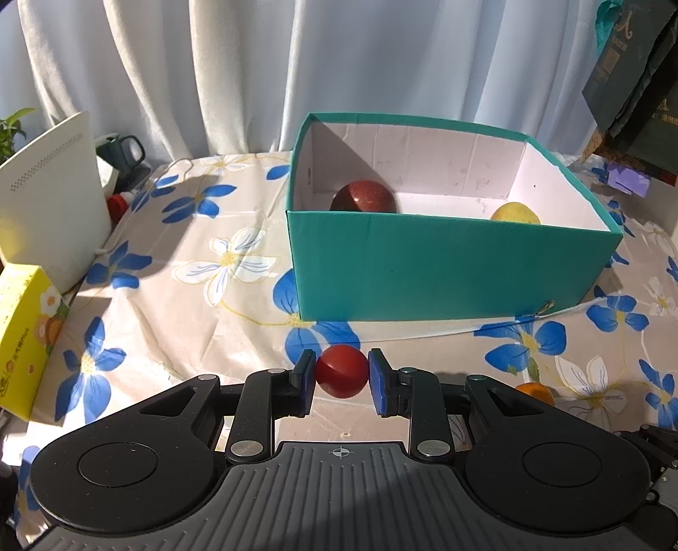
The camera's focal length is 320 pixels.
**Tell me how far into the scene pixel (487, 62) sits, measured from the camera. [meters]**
Somewhere near 0.407 m.

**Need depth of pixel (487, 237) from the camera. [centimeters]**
I'd estimate 19.3 cm.

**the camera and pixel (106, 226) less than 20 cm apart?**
no

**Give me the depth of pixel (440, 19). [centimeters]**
35.0 cm.

